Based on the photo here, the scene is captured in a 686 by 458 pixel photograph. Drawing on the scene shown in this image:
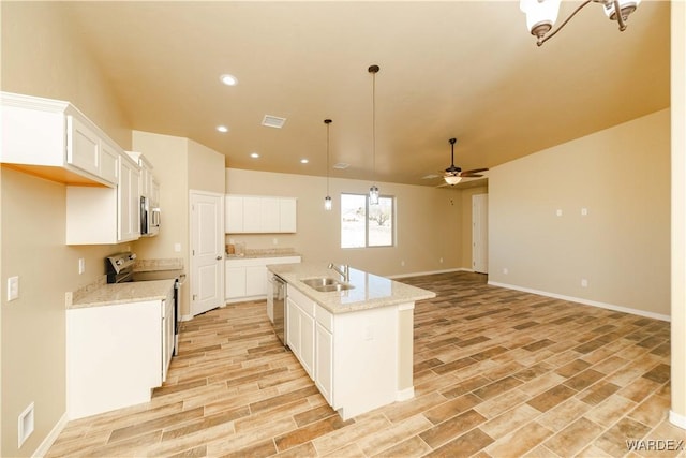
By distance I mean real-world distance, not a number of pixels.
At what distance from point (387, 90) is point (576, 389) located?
362 cm

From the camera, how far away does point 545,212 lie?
5.61 m

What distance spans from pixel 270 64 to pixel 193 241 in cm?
310

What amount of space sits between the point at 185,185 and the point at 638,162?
745cm

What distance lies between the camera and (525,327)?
3887mm

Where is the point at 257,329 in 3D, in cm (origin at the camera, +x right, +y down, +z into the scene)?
(-125, 148, 384)

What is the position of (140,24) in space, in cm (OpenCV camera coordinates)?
(-168, -170, 217)

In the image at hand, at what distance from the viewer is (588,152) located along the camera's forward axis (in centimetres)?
492

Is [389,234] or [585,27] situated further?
[389,234]

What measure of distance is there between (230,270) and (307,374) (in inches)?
120

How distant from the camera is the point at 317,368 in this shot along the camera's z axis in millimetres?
2311

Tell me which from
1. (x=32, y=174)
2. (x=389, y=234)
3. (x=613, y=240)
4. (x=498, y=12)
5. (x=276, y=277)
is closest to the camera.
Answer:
(x=32, y=174)

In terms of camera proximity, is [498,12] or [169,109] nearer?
[498,12]

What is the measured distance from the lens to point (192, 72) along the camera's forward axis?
2.75m

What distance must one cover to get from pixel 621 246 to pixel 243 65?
646cm

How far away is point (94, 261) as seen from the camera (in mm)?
2617

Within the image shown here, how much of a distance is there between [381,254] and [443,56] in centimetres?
541

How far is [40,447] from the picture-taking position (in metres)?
1.70

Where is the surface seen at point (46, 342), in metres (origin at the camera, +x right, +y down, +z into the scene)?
(-2.05, 0.79, 1.81)

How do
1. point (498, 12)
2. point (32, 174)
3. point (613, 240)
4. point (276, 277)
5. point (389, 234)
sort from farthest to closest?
point (389, 234) → point (613, 240) → point (276, 277) → point (498, 12) → point (32, 174)

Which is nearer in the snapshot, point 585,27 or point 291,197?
point 585,27

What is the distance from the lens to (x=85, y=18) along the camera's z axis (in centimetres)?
211

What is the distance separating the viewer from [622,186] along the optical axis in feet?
14.9
